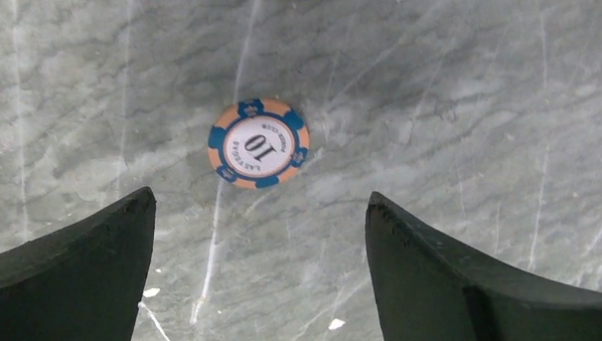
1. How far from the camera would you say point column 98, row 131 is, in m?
0.154 meters
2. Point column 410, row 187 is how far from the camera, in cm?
20.2 centimeters
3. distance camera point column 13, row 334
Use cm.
6.8 centimeters
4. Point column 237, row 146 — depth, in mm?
167 millimeters
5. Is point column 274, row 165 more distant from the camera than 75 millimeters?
yes
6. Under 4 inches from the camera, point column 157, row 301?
no
